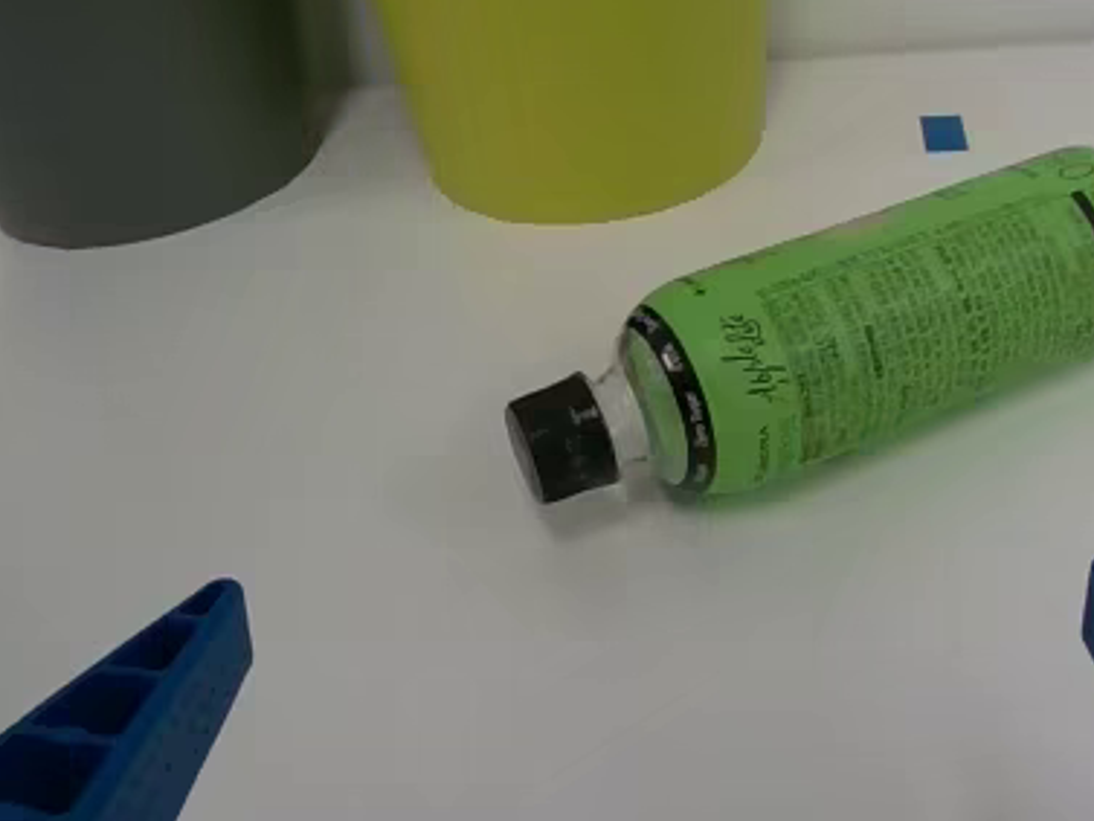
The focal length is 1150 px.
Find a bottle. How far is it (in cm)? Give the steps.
Location: (776, 364)
Edges: (803, 239), (877, 441)
Apparent size = √((877 − 803)² + (441 − 239)²) = 215 px
Actual size ≈ 6.1 cm
Depth = focal length × actual size / apparent size = 1150 × 6.1 / 215 = 32.6 cm
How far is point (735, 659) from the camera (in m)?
0.284
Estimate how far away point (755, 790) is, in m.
0.252
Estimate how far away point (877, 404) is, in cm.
31.7
